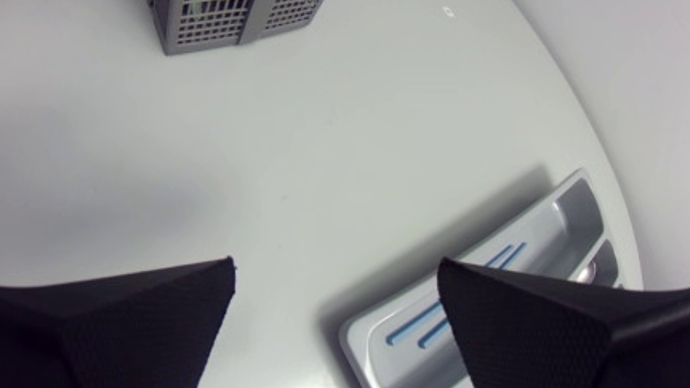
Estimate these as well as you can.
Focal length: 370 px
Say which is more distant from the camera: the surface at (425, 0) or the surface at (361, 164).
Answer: surface at (425, 0)
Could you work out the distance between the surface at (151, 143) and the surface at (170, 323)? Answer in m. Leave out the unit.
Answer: 0.198
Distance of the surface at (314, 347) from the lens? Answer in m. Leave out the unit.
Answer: 0.238
